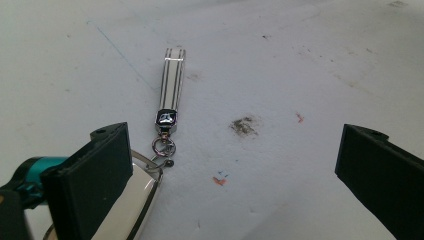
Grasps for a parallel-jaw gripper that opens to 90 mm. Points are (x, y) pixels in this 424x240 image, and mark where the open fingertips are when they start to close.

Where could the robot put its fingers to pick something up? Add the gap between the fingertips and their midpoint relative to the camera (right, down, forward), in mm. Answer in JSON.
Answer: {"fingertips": [[147, 98], [191, 101]], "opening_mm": 37, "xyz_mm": [-37, -17, 188]}

